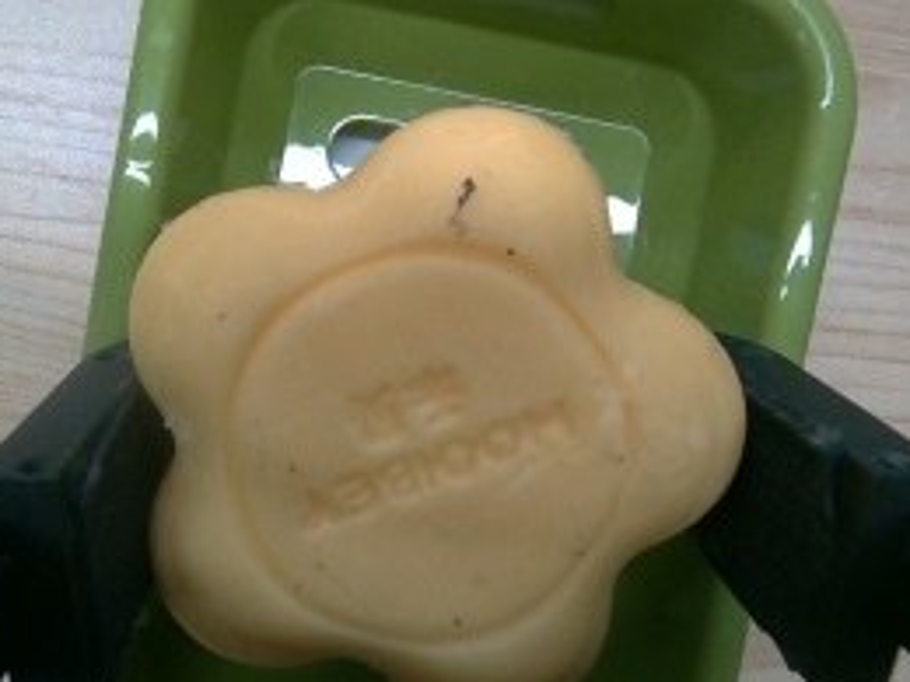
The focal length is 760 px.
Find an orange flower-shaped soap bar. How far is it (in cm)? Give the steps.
Pixel: (449, 407)
Edges: (156, 536), (702, 327)
Size in pixels = √((702 − 156)² + (536 − 327)²) = 585 px
True size ≈ 5.7 cm
Distance from the camera = focal length × true size / size in pixels = 760 × 5.7 / 585 = 7.4 cm
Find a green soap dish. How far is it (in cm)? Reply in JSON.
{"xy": [663, 43], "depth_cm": 11.5}
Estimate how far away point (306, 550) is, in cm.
7.1
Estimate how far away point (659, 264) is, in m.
0.125
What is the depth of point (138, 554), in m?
0.077
